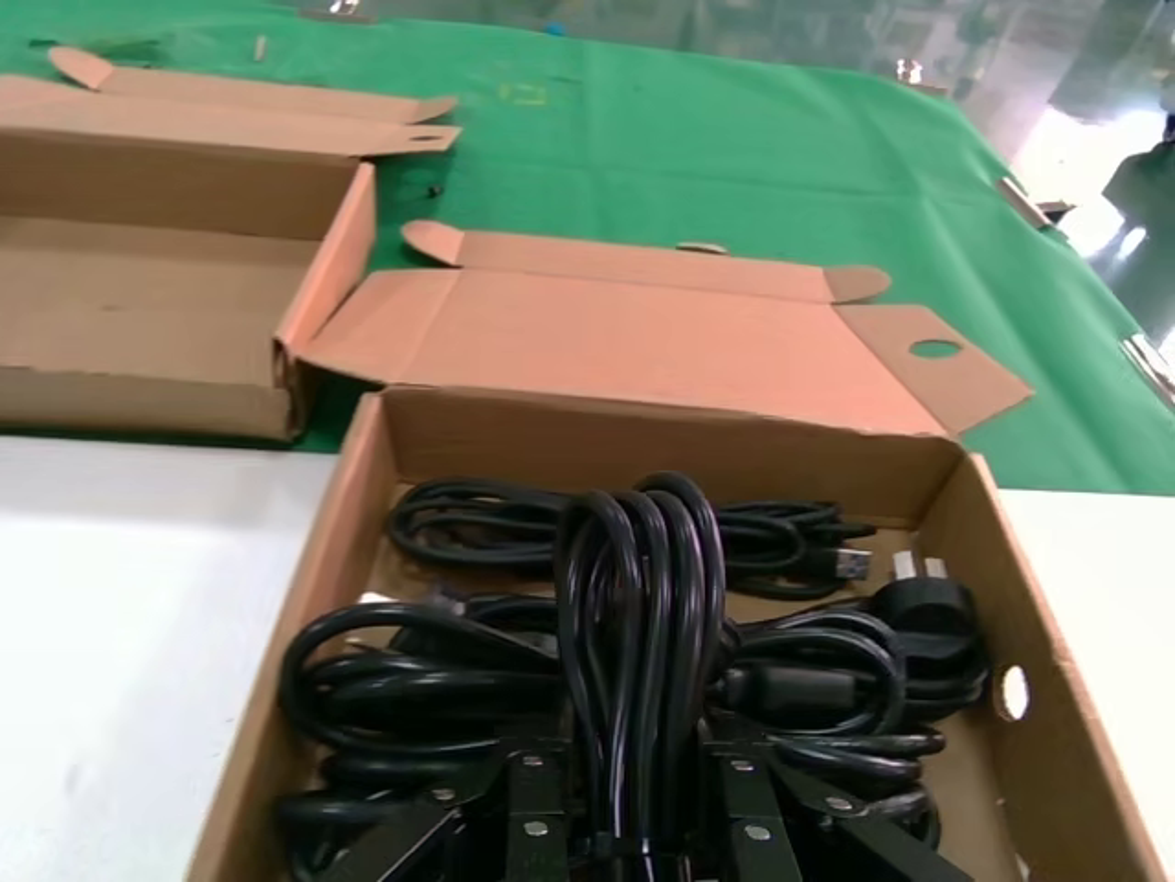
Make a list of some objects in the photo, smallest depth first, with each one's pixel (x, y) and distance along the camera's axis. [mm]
black power plug: [935, 620], 257 mm
brown cardboard box: [557, 364], 324 mm
brown cardboard box: [171, 245], 425 mm
green cloth: [562, 136], 587 mm

